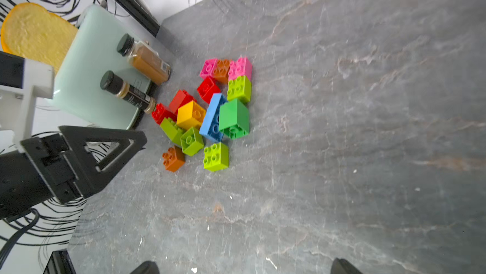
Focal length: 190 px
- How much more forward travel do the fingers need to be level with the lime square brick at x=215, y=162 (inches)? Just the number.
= 6.8
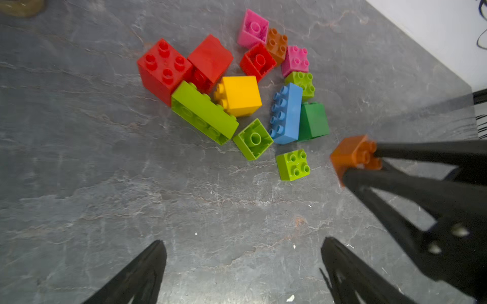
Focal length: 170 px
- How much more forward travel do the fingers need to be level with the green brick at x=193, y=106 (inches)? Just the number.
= 3.7
